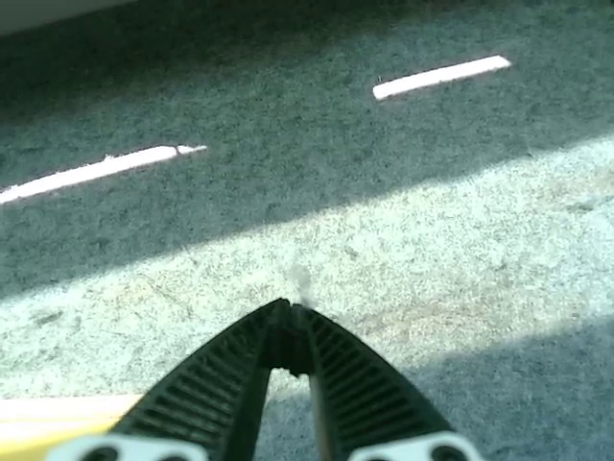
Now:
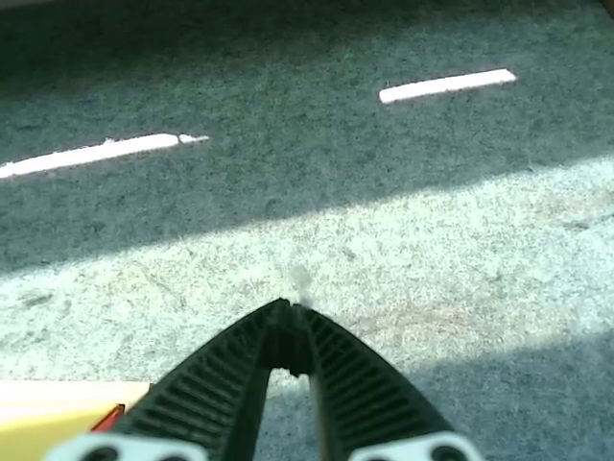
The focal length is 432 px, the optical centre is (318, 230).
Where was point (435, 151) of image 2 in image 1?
[431, 143]
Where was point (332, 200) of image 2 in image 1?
[331, 199]
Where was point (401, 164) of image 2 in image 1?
[398, 159]
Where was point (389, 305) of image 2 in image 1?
[394, 301]
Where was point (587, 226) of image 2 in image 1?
[591, 207]
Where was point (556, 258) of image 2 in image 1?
[562, 242]
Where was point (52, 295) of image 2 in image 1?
[62, 312]
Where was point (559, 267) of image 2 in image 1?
[565, 251]
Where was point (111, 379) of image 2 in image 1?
[124, 392]
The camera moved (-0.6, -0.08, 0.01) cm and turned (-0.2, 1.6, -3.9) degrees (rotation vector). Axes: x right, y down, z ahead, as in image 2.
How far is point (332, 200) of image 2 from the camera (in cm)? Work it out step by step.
Same point in image 1: (331, 199)
Lens distortion: small
Corrected for the turn = (331, 199) rotated by (0.2, -1.6, 3.9) degrees = (321, 198)
Shift in x = 321 - 332 = -11 px
Pixels from centre = 321 - 318 = 3 px
Depth = (focal length × move right - pixels from centre × move ahead) / shift = (432 × (-0.6) - 3 × 0.01) / (-11) = (-259.2 - 0.03) / (-11) = -259.23 / (-11) = 23.6 cm
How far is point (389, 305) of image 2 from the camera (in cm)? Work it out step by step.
Same point in image 1: (394, 301)
Lens distortion: small
Corrected for the turn = (394, 301) rotated by (0.2, -1.6, 3.9) degrees = (377, 304)
Shift in x = 377 - 389 = -12 px
Pixels from centre = 377 - 318 = 59 px
Depth = (focal length × move right - pixels from centre × move ahead) / shift = (432 × (-0.6) - 59 × 0.01) / (-12) = (-259.2 - 0.59) / (-12) = -259.79 / (-12) = 21.6 cm
